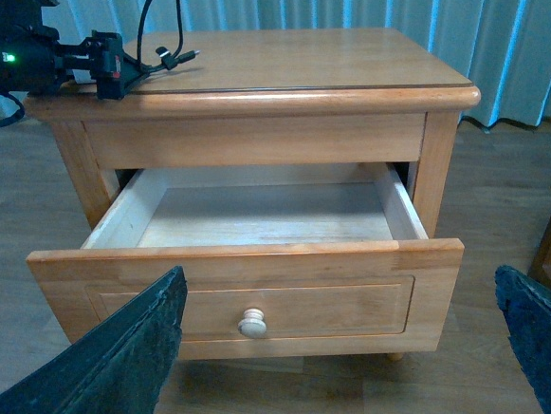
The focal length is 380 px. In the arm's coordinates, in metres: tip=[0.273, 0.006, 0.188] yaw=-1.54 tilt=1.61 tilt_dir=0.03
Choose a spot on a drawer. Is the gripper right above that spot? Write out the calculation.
Drawer: pixel (251, 291)
Spot straight below the gripper: below the image
Error right in the image: about -0.060 m
Error up in the image: about 0.174 m
Image right, in the arm's axes = (cos(yaw), sin(yaw)) = (cos(-1.54), sin(-1.54)) = (0.031, -1.000)
Image up, in the arm's axes = (-sin(yaw), cos(yaw)) = (1.000, 0.031)
Move = error right * image right + error up * image up = -0.060 * (0.031, -1.000) + 0.174 * (1.000, 0.031) = (0.172, 0.065) m
Target = tip + move = (0.273, 0.006) + (0.172, 0.065) = (0.445, 0.071) m
Length of the move = sqrt(0.172^2 + 0.065^2) = 0.184 m
Lined up (within 0.02 m)? 0.184 >= 0.02, so no
